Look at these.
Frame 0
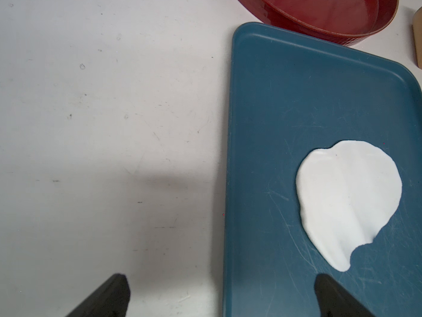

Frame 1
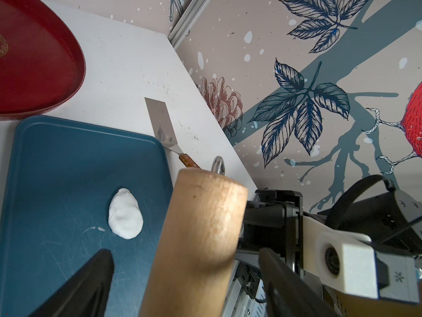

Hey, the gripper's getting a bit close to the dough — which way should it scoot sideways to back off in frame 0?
left

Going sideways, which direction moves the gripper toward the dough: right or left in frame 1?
left

